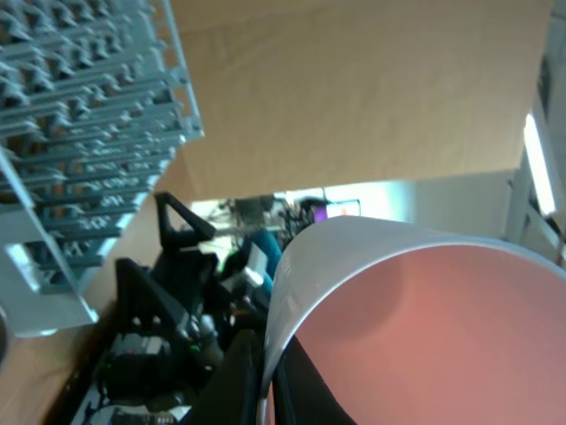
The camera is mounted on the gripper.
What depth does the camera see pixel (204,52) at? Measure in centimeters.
81.2 cm, roughly.
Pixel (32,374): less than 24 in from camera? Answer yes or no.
yes
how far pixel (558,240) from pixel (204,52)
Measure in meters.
Estimated: 3.428 m.
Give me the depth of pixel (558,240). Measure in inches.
Depth: 126.0 in.
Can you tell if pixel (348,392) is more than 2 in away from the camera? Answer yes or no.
yes
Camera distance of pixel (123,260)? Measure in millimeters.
Approximately 317 mm.
